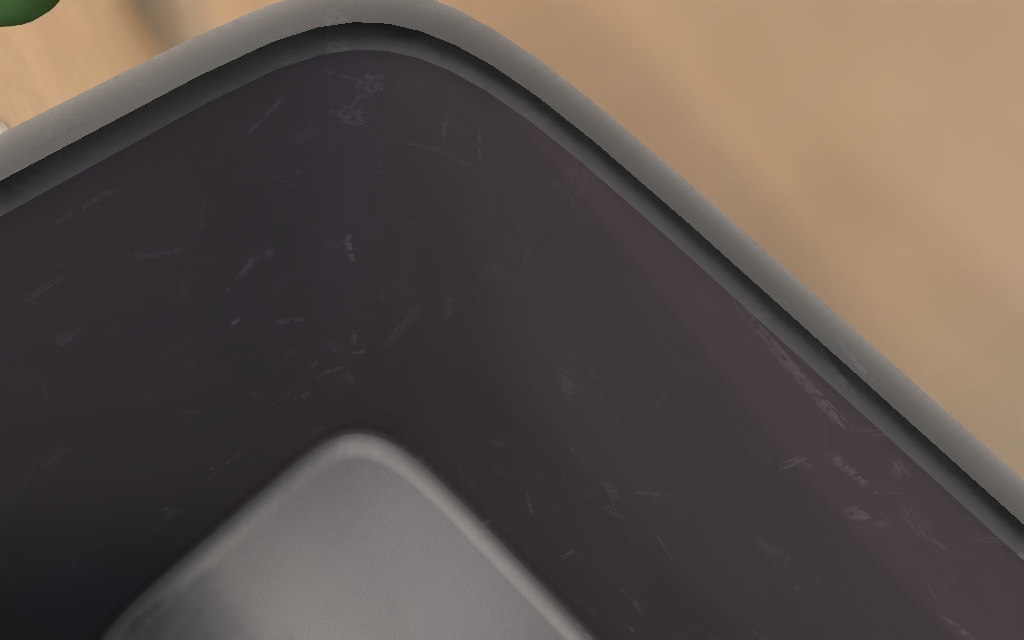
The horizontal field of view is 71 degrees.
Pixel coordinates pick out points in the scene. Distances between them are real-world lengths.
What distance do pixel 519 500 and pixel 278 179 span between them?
0.581ft

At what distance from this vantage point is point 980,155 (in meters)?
0.35

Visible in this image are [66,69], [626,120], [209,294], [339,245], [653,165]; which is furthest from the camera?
[66,69]

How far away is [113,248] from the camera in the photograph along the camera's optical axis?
0.548ft

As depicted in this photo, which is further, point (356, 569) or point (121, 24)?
point (121, 24)

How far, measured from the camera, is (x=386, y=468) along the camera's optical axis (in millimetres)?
353

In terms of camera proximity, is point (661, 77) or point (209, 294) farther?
point (661, 77)

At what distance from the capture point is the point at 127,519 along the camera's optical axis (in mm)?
258

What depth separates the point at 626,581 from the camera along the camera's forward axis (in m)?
0.29

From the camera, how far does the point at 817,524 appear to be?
19.3 cm

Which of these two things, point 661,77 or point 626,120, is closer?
point 661,77

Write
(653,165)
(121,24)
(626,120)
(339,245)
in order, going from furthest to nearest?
(121,24) → (626,120) → (339,245) → (653,165)

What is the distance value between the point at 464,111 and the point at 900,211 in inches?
11.99

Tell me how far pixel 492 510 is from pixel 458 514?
0.02m

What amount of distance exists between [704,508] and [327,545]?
0.19m

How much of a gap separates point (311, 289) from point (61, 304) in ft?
0.28

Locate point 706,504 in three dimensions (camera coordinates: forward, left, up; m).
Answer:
(0.222, -0.060, -0.057)

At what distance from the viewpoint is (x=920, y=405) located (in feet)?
0.52

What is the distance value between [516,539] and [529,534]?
0.02m

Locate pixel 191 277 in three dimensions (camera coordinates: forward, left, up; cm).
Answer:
(19.6, 8.7, 1.2)

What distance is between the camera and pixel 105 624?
29.7 cm

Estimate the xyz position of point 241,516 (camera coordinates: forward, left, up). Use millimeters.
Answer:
(329, 124, -90)

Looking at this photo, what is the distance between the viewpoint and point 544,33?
1.591 feet
